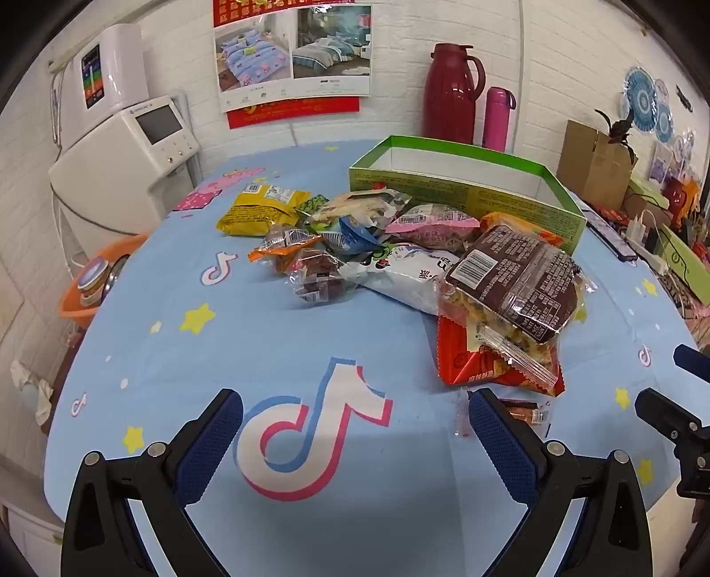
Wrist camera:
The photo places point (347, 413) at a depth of 0.164 m.
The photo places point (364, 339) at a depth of 0.202 m.
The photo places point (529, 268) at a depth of 0.145 m.
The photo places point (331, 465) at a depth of 0.142 m.
